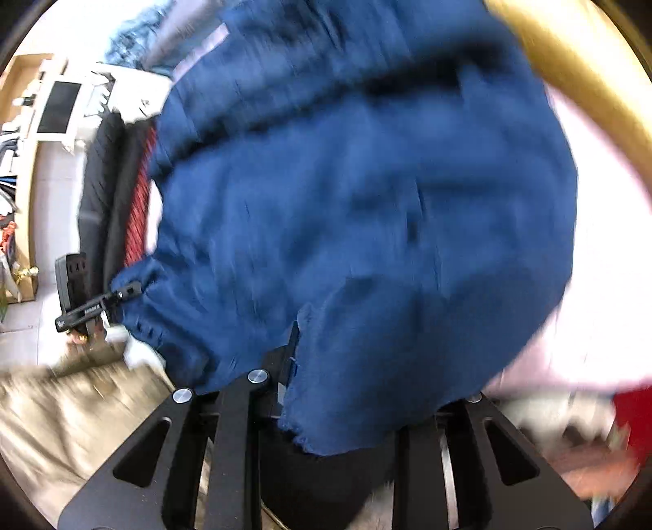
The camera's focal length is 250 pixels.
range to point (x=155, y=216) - 52.2cm
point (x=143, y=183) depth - 51.4cm
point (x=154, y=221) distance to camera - 52.4cm
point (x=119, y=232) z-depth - 47.5cm
